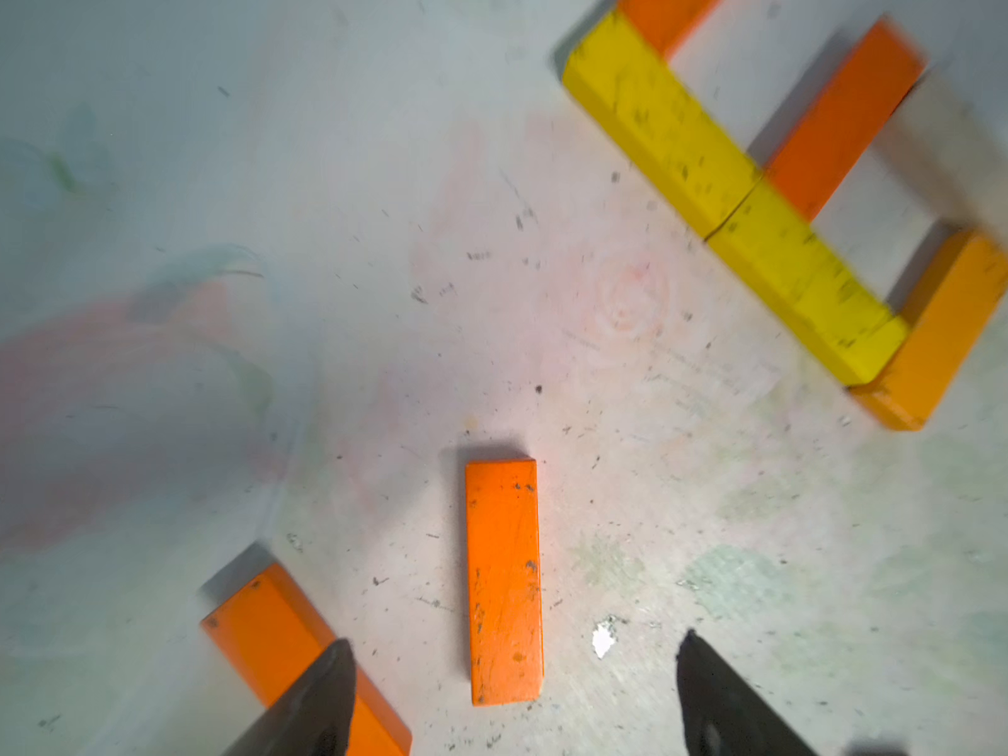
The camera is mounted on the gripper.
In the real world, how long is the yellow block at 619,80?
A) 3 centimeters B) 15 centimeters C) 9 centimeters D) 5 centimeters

C) 9 centimeters

